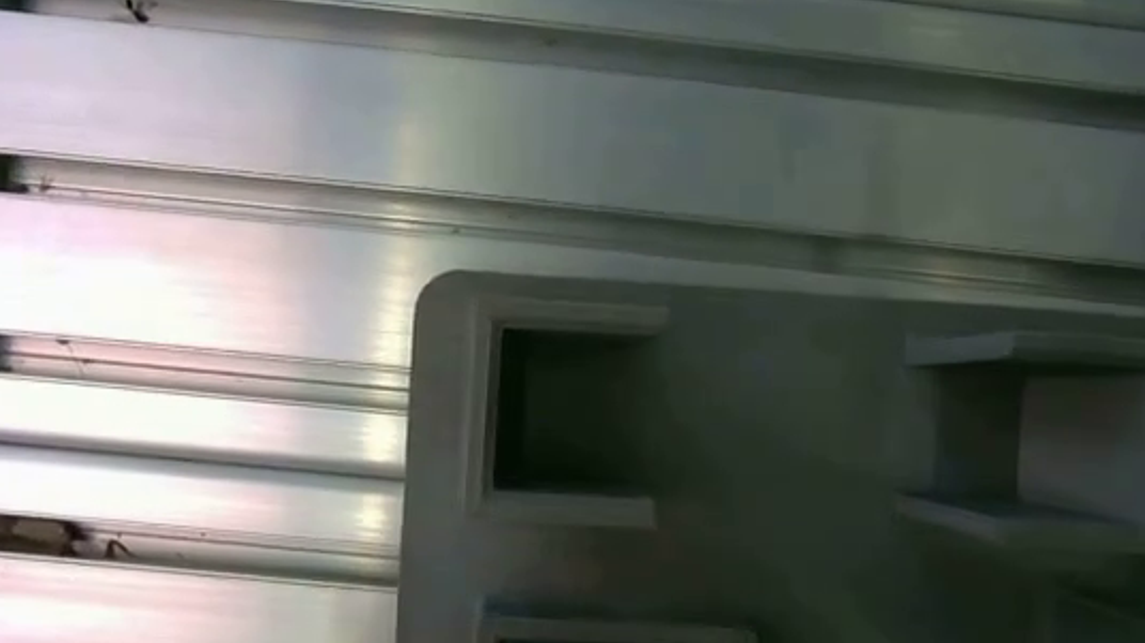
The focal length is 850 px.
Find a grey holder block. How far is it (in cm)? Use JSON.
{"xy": [1058, 430], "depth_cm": 17.1}
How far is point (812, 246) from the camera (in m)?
0.190
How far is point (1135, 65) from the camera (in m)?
0.190
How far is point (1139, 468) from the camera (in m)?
0.150
